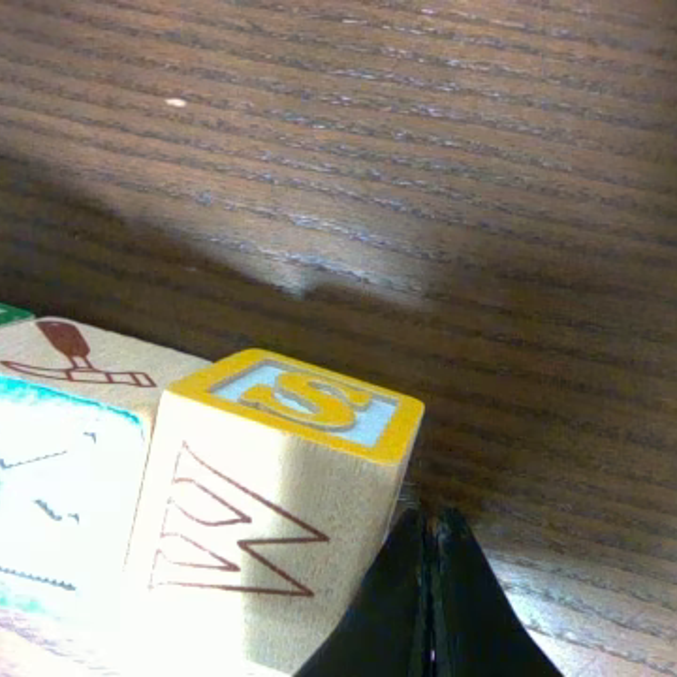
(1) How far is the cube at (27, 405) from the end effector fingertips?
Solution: ~58 millimeters
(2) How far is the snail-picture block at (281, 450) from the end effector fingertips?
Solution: ~35 millimeters
